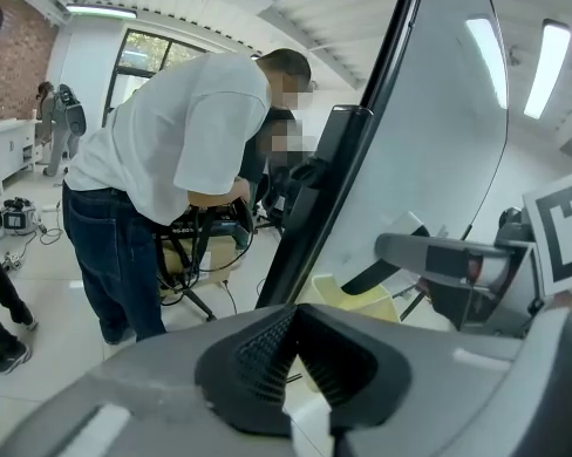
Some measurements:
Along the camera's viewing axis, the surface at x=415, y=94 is 12.3 centimeters out.
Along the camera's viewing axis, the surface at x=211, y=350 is 5.5 centimeters out.
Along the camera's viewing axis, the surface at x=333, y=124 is 11.8 centimeters out.
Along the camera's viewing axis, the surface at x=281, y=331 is 8.6 centimeters out.
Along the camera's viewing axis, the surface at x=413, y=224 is 14.0 centimeters out.
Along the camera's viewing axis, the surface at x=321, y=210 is 13.7 centimeters out.
